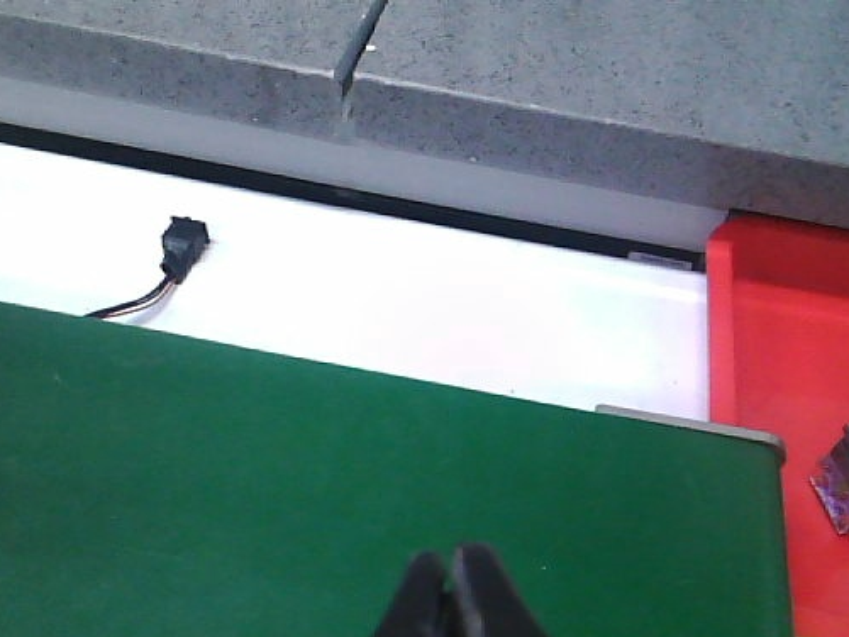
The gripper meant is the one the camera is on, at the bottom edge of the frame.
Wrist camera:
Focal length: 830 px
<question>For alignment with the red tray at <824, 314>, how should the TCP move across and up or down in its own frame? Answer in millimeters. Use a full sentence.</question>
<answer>To center the red tray at <824, 314> on the tool axis, the gripper moves 218 mm to the right and 59 mm down.</answer>
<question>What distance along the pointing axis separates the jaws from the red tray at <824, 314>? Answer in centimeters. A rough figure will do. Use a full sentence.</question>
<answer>Along where the gripper points, the separation between its tips and the red tray at <824, 314> is 37 cm.</answer>
